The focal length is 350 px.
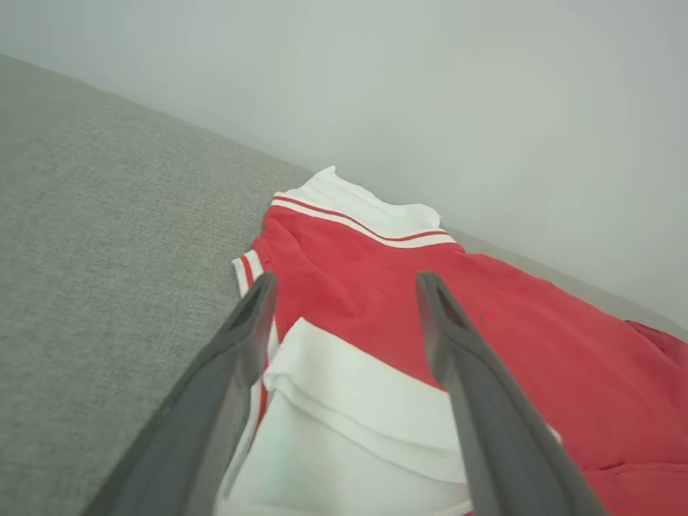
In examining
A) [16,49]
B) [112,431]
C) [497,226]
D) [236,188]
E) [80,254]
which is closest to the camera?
[112,431]

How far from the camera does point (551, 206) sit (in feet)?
1.762

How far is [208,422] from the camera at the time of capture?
6.4cm

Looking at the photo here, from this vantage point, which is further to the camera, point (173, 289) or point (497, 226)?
point (497, 226)

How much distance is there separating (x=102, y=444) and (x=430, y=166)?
1.566 ft

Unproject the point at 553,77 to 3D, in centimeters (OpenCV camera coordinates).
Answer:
(25.7, -22.3, 42.7)

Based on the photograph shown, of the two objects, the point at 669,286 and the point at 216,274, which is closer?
the point at 216,274

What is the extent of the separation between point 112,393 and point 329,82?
1.343 feet

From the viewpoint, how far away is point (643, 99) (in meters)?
0.440

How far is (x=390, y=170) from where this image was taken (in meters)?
0.500

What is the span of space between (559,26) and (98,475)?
54.9cm

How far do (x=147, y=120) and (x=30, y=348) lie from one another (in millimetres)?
219

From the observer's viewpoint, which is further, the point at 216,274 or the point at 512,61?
the point at 512,61

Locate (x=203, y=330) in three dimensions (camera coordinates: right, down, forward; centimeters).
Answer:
(-6.5, 3.4, 15.9)

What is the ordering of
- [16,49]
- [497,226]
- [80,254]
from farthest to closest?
[497,226]
[16,49]
[80,254]

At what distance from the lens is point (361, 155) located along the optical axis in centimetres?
48.8

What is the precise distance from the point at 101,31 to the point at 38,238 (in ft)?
1.213

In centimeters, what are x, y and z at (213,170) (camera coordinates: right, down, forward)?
(-9.7, -6.5, 26.0)

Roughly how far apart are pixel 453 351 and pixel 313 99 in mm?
430

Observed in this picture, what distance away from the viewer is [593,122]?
1.508 ft

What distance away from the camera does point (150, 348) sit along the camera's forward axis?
143 mm

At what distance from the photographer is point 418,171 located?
50.2cm

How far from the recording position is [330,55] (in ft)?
1.356
